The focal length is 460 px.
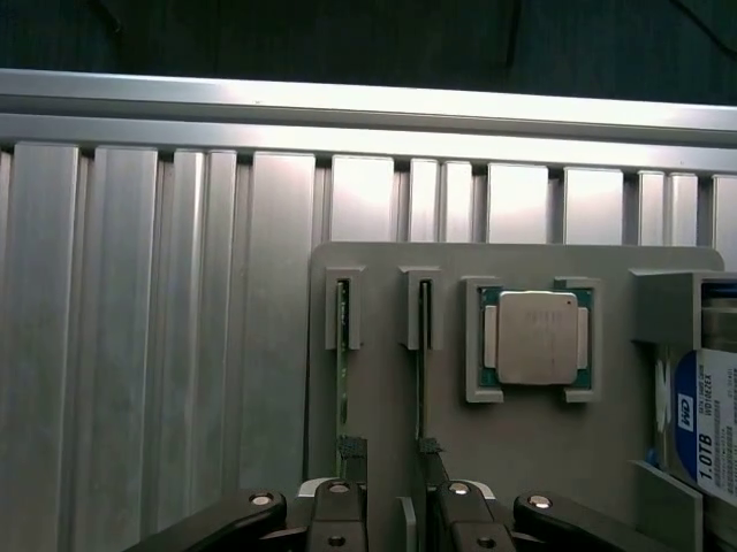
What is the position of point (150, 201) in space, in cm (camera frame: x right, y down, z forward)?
(-10.9, -4.0, 22.7)

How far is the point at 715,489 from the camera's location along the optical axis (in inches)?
7.14

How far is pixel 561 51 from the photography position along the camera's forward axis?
1.12 metres

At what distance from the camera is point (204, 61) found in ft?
3.52

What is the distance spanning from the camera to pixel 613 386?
0.731 feet

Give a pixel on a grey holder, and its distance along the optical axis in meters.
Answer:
(519, 449), 0.220 meters

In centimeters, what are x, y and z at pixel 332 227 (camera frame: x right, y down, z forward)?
(-1.8, -2.7, 22.8)

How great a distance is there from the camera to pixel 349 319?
199 millimetres

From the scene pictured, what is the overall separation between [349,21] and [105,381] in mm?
1112

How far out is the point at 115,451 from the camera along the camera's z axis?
0.727ft

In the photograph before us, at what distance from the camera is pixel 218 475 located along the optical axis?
8.78 inches

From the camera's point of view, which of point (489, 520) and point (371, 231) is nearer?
point (489, 520)

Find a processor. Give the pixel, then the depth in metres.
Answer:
(536,337), 0.208 metres

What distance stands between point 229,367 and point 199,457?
0.05 metres

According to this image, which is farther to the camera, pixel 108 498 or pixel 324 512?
pixel 108 498

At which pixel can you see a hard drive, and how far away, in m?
(712, 432), 0.183 m

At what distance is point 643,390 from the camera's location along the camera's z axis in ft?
0.73

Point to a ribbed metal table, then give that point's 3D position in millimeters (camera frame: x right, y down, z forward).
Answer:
(150,344), at (-108, 31, 224)

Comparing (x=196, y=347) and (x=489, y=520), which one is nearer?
(x=489, y=520)

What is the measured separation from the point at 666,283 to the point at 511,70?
42.16 inches

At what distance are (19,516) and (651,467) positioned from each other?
30.7 cm
